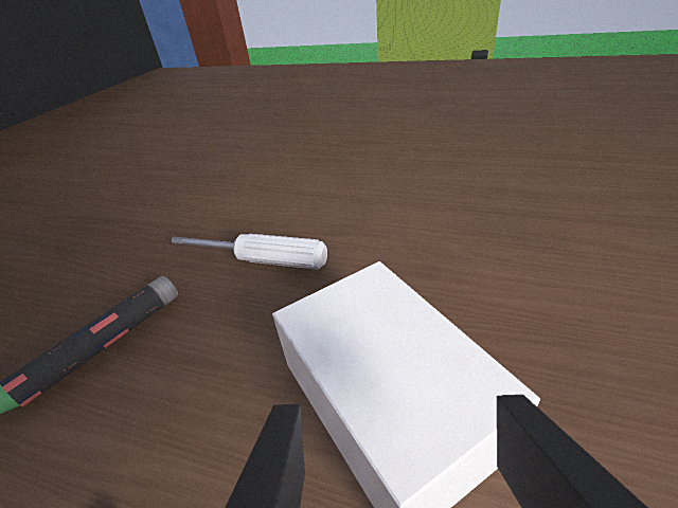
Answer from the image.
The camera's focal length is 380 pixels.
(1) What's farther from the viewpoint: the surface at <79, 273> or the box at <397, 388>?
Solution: The surface at <79, 273>
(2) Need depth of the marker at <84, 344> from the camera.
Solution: 0.213 metres
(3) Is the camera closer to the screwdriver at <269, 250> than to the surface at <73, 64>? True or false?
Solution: True
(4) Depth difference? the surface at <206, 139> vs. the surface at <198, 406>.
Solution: 0.298 metres
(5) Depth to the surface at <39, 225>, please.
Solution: 0.353 metres
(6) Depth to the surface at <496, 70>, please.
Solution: 0.607 metres
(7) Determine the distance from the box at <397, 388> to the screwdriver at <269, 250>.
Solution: 0.148 metres
